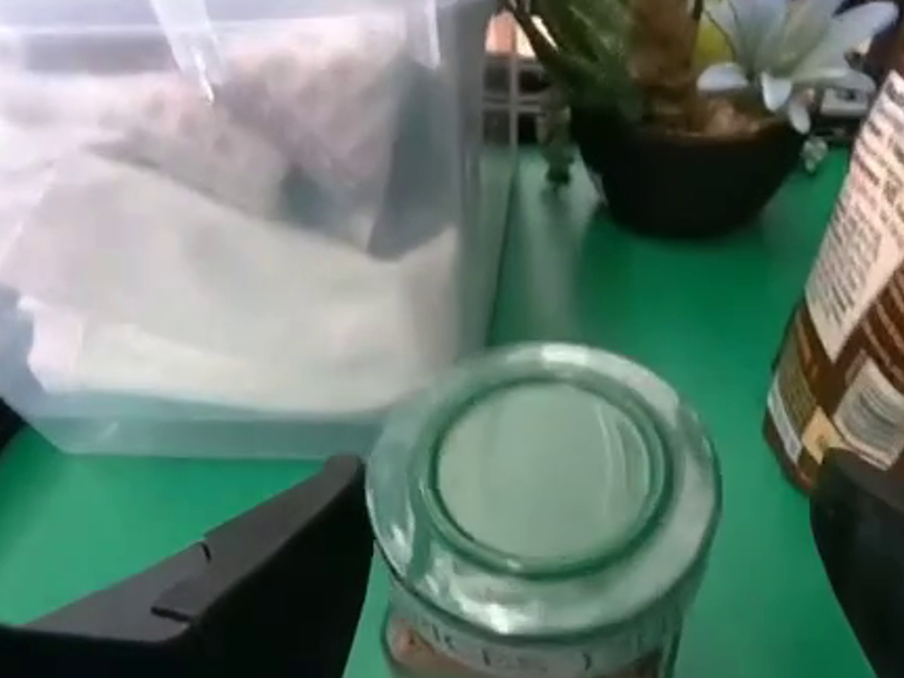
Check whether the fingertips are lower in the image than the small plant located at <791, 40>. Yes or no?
yes
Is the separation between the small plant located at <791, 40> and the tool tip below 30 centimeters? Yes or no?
yes
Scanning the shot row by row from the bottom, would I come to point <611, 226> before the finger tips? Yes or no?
no
